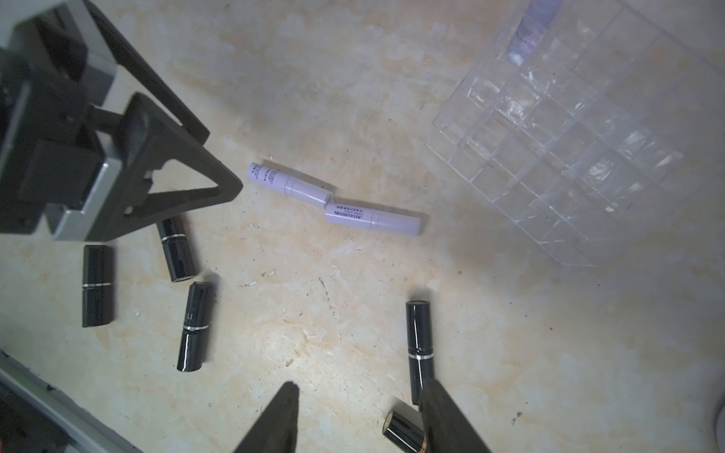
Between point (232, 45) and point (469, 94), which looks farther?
point (232, 45)

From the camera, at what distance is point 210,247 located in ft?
0.82

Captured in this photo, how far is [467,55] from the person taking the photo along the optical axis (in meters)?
0.22

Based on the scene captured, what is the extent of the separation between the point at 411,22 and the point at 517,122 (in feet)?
0.41

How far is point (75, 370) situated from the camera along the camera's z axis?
266mm

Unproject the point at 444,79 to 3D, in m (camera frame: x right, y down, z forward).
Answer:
(0.075, -0.133, 0.223)

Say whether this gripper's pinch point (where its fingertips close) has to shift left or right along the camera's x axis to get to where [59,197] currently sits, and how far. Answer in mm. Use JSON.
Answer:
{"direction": "left", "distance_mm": 110}

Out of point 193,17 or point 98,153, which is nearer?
point 98,153

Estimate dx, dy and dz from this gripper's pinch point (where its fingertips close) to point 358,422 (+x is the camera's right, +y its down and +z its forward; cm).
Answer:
(-0.1, 9.7, 12.7)

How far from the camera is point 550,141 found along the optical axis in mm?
208

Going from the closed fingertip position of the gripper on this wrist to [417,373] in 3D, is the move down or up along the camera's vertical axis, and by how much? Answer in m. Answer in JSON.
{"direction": "down", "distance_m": 0.046}

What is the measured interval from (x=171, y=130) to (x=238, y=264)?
0.16 metres

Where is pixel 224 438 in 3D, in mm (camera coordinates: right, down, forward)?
(-128, 173, 240)

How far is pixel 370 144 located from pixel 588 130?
176 mm

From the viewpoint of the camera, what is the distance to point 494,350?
0.683 ft

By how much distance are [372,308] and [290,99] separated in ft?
0.65

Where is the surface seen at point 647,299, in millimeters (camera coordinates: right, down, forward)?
(221, 41, 194)

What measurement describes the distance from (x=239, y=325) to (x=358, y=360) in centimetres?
11.8

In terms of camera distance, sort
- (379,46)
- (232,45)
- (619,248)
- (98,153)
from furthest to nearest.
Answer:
(232,45) → (379,46) → (619,248) → (98,153)

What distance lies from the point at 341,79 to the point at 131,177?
192 mm

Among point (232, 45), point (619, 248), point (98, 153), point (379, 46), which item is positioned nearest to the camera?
point (98, 153)

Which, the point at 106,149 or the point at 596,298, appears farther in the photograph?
the point at 596,298

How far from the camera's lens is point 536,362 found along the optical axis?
0.20 metres

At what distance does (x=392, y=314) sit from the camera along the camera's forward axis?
0.22 meters

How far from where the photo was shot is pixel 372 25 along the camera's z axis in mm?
235

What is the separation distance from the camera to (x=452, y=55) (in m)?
0.22

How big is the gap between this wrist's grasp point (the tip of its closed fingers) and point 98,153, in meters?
0.13
